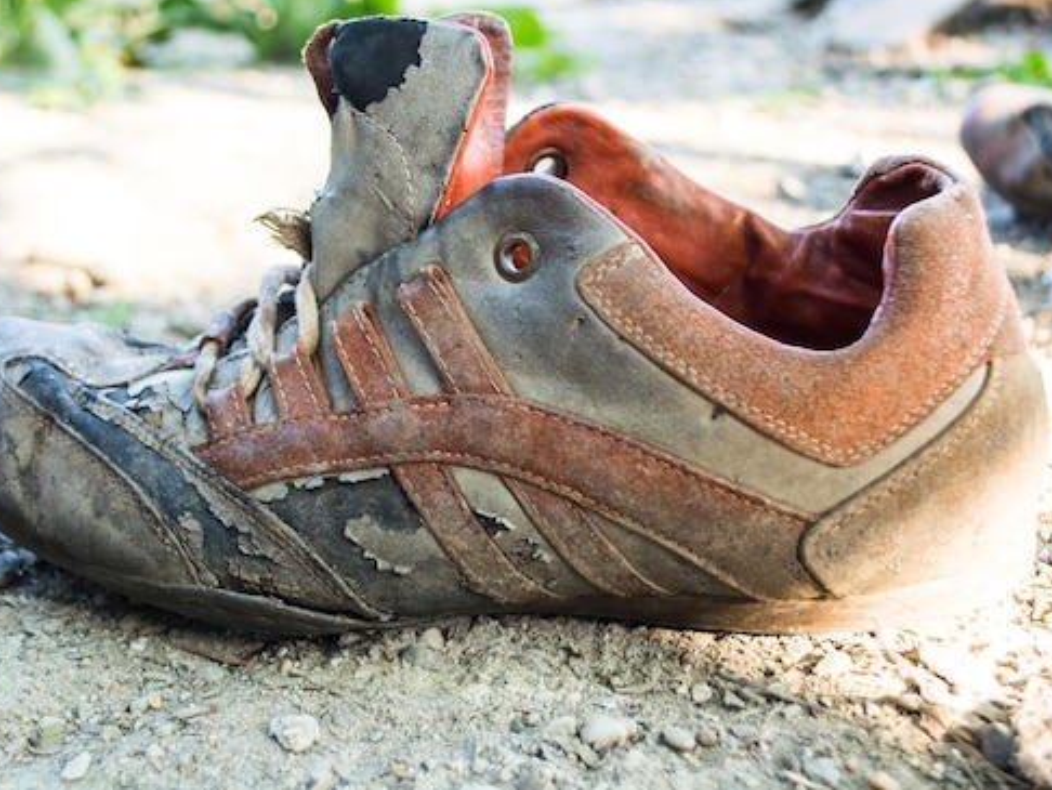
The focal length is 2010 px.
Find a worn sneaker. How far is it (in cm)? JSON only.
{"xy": [527, 388], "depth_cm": 49.7}
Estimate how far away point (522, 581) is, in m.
0.511
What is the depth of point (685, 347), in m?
0.485
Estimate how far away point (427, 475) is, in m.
0.504
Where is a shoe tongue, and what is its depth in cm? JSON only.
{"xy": [403, 128], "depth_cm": 51.1}
